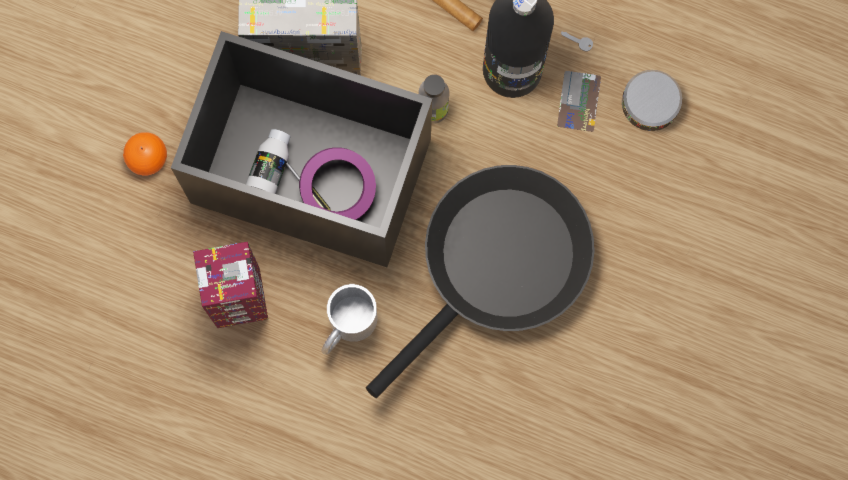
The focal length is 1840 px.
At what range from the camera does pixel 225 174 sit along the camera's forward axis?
2.67 meters

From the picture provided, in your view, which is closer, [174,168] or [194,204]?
[174,168]

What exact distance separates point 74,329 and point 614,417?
77.8cm

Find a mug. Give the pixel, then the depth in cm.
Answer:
[350,315], 262.9 cm

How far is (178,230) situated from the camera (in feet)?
8.71

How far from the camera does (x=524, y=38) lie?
2.45 m

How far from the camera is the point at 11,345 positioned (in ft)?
8.60

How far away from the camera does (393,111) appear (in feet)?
8.39

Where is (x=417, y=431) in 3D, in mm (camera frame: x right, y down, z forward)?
(-9, 270, 2602)

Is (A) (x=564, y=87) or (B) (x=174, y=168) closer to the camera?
(B) (x=174, y=168)

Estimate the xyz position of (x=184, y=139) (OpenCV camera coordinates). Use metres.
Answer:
(-0.319, -0.134, 2.456)

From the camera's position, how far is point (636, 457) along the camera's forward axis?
259.6 centimetres

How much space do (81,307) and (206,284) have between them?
28.1 cm

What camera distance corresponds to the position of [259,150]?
8.635 feet

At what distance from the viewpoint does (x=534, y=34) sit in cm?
245.0

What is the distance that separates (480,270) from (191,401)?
0.45 m

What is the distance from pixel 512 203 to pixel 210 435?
1.784ft
